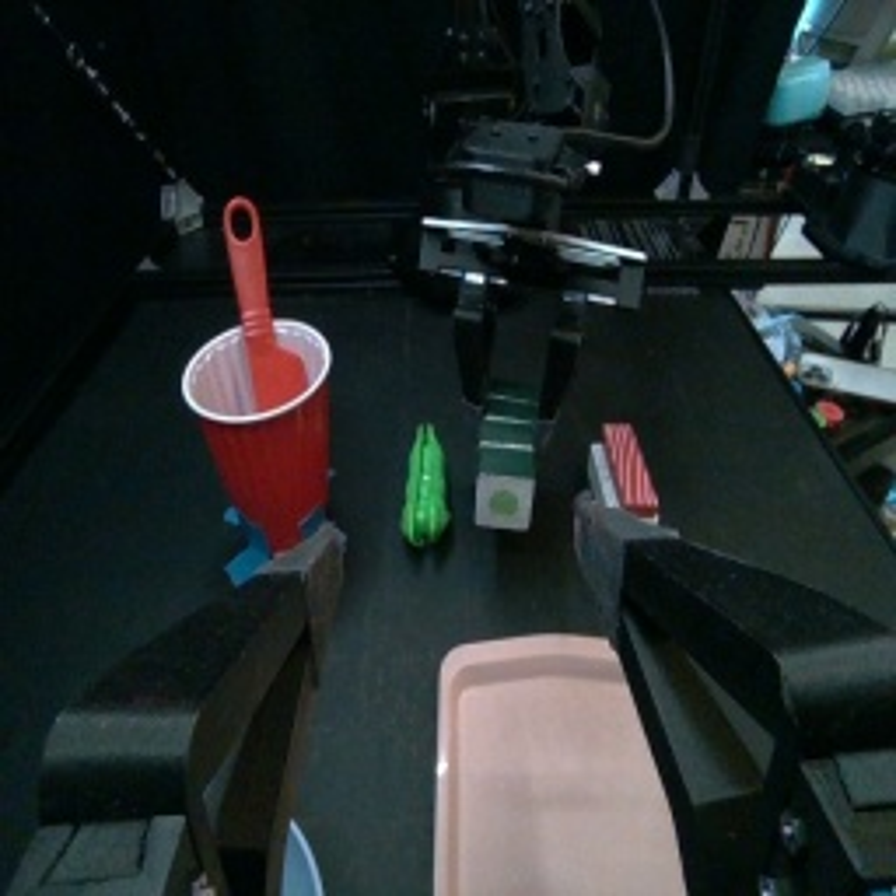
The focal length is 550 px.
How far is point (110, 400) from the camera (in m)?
0.564
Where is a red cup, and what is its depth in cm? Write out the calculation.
Location: (271, 463)
Opposite edges: (216, 458), (328, 408)
Apparent span = √((328 − 216)² + (458 − 408)²) = 123 px
Actual span ≈ 7.9 cm
Depth = focal length × actual span / apparent span = 550 × 7.9 / 123 = 35.3 cm
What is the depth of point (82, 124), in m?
0.656
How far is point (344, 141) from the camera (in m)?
0.863
